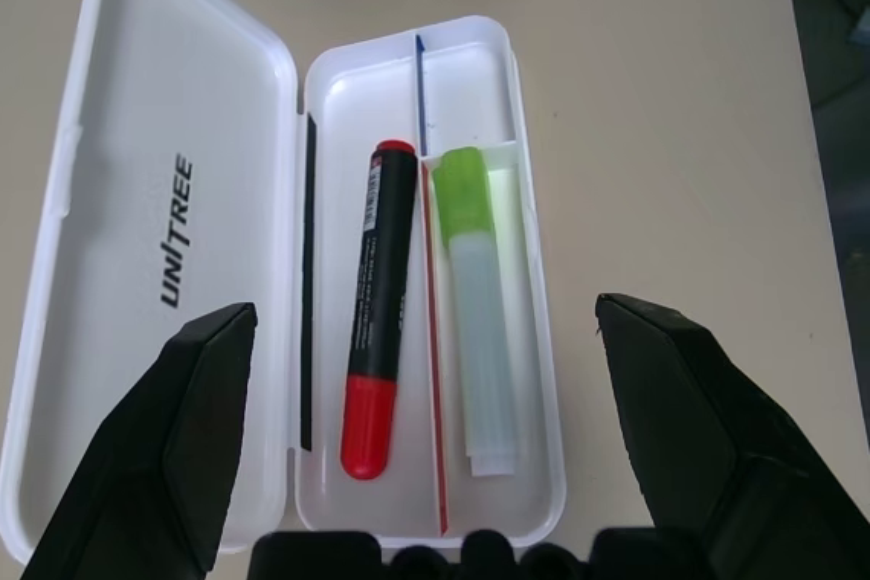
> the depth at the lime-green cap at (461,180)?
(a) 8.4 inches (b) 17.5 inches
a
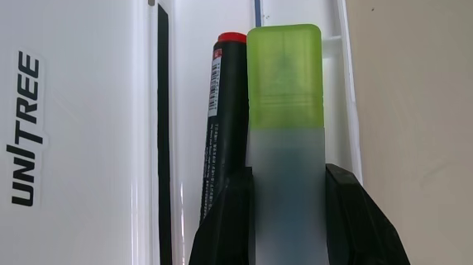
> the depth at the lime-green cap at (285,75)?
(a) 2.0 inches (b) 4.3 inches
b
